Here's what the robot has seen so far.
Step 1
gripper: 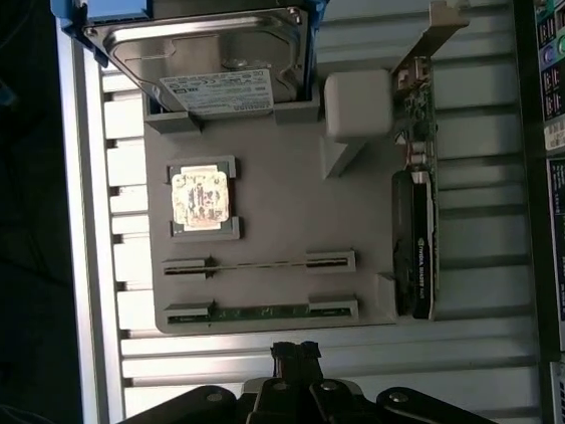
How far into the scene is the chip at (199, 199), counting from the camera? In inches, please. 11.8 inches
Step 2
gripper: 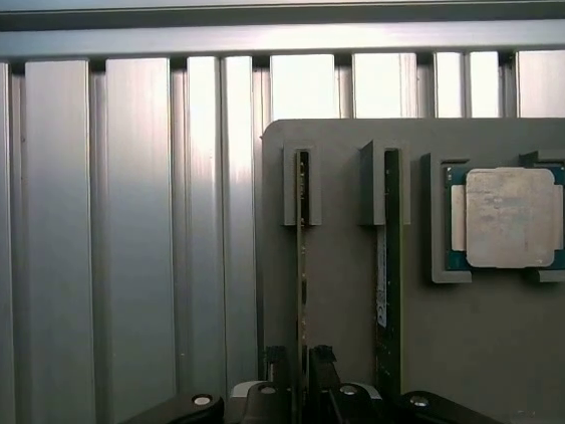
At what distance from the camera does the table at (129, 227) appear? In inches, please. 7.4 inches
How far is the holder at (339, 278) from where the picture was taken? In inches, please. 7.2 inches
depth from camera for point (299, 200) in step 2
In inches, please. 6.2 inches
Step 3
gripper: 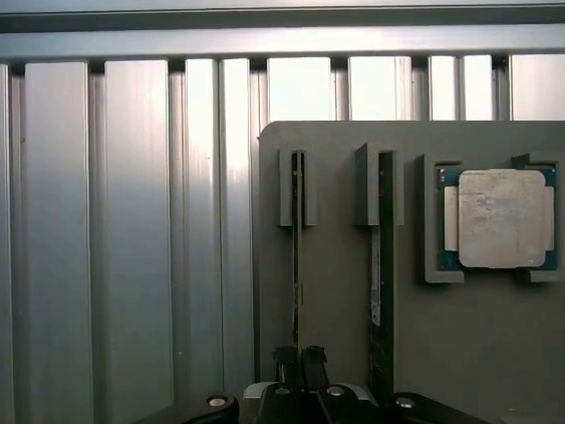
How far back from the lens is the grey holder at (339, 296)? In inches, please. 7.3 inches
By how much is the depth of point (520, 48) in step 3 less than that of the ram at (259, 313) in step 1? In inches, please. 3.8 inches
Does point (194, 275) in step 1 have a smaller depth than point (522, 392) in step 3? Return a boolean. False
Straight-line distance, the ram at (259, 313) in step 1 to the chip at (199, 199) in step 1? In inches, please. 3.9 inches
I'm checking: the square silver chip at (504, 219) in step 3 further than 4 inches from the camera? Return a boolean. True
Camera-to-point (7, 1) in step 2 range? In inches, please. 7.4 inches
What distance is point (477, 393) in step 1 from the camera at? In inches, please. 12.2 inches
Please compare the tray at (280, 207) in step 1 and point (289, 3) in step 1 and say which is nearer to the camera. Point (289, 3) in step 1
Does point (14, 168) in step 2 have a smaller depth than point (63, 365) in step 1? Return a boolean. True
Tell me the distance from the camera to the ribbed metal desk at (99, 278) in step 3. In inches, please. 7.5 inches
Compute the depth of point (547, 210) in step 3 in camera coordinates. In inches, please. 7.0 inches
